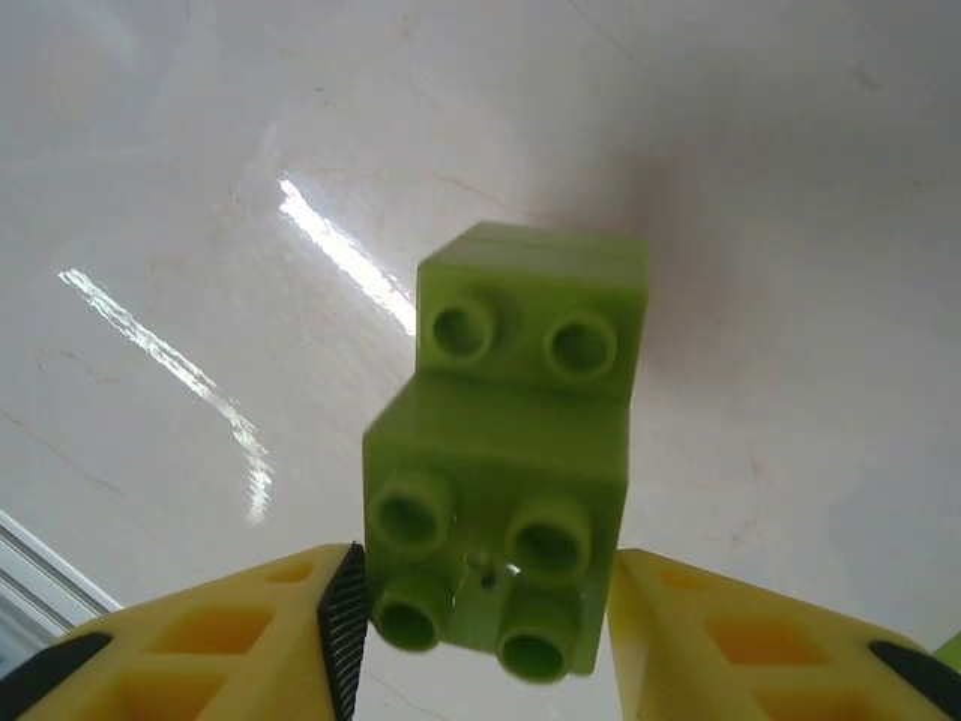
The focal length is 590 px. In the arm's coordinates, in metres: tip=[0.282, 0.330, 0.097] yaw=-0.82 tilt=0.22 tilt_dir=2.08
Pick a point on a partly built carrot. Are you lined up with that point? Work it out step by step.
Partly built carrot: pixel (511, 452)
Going straight down, the gripper lands at: (486, 571)
Gap right in the image ≈ 0.003 m
Gap up in the image ≈ 0.024 m
Image right, in the arm's axes = (cos(yaw), sin(yaw)) = (cos(-0.82), sin(-0.82)) = (0.682, -0.731)
Image up, in the arm's axes = (-sin(yaw), cos(yaw)) = (0.731, 0.682)
Move = gap right × image right + gap up × image up = 0.003 × (0.682, -0.731) + 0.024 × (0.731, 0.682) = (0.020, 0.014) m
New position = tip + move = (0.282, 0.330) + (0.020, 0.014) = (0.302, 0.344) m
Length of the move = √(0.020² + 0.014²) = 0.024 m
Lined up (within 0.02 m)? 0.024 ≥ 0.02, so no
